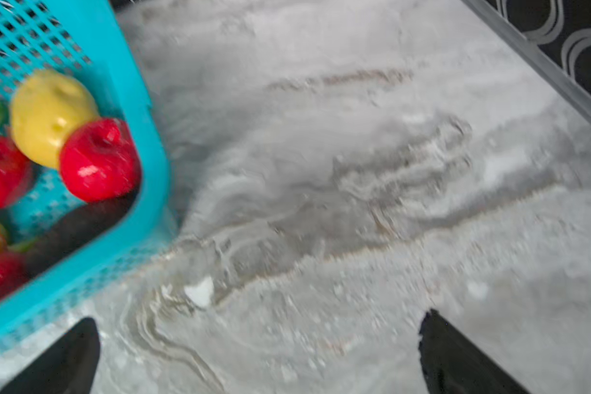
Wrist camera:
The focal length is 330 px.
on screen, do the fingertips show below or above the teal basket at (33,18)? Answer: Below
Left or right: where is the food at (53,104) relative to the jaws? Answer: Left
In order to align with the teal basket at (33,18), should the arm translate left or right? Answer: Left
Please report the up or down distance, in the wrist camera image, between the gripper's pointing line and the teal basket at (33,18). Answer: 2.2 in up
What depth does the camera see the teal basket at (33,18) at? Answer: About 11.3 in
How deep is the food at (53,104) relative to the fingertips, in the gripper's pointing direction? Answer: About 7.4 in
